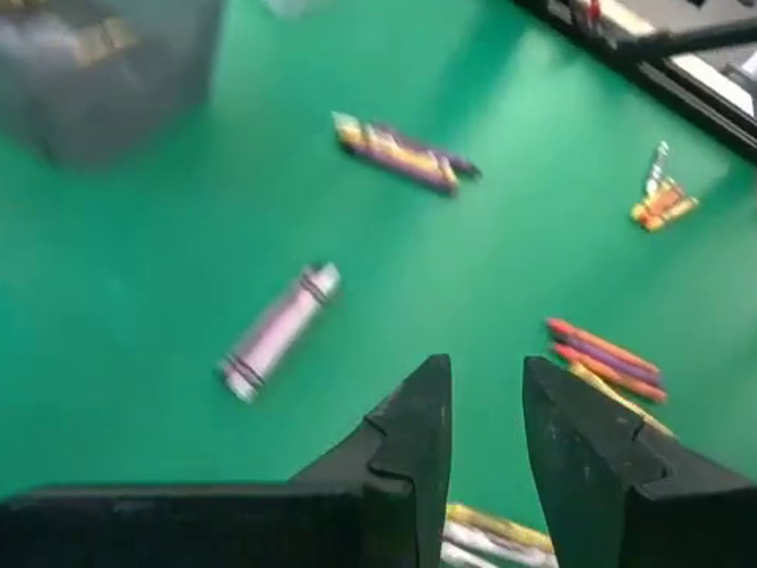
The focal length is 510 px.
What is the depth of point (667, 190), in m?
0.504
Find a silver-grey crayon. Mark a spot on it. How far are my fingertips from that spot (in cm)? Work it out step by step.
Where the fingertips would meet: pixel (490, 378), depth ~ 11.0 cm
Silver-grey crayon: pixel (246, 365), depth ~ 25.9 cm
Forward = object depth - fingertip depth = 25.9 - 11.0 = 14.9 cm
Right of the fingertips ~ -11.0 cm
Down from the fingertips ~ 2.0 cm
Straight-line distance = sqrt(forward**2 + right**2 + down**2) = sqrt(14.9**2 + (-11.0)**2 + 2.0**2) = 18.6 cm
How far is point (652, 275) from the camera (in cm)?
43.5
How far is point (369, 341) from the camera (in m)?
0.300
